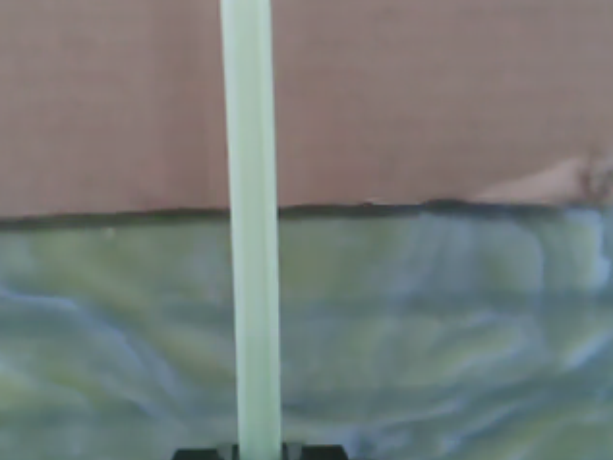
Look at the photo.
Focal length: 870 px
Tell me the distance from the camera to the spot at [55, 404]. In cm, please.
29.7 centimetres
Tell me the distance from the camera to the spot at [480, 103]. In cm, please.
24.4 centimetres
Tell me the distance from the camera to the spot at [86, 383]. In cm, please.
29.4 centimetres
